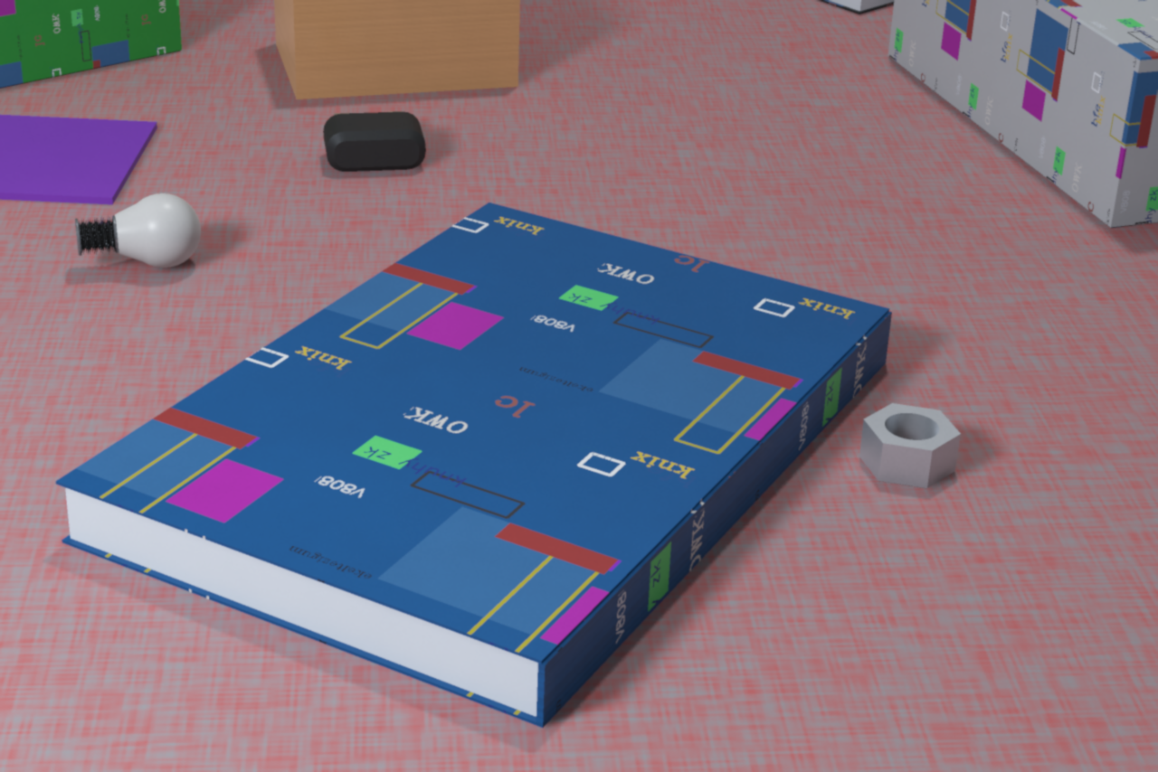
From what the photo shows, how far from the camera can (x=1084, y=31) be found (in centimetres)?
79.4

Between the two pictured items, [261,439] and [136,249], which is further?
[136,249]

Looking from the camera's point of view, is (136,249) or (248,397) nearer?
(248,397)

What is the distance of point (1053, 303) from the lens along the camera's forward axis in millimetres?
734

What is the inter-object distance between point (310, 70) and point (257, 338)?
22.4 centimetres

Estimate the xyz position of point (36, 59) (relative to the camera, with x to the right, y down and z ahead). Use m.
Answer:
(-0.235, -0.142, 0.886)

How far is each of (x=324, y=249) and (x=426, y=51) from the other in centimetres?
16.7

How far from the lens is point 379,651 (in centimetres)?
53.3

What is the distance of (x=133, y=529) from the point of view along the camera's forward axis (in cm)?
56.2

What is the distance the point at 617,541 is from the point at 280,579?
90 millimetres

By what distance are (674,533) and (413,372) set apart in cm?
11.5

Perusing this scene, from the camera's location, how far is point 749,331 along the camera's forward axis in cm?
66.2

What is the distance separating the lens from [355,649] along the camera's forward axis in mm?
536

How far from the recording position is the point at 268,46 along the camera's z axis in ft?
3.08

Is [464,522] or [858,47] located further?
[858,47]

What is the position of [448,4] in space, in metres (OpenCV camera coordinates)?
(-0.056, -0.164, 0.880)

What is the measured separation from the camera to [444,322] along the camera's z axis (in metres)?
0.66
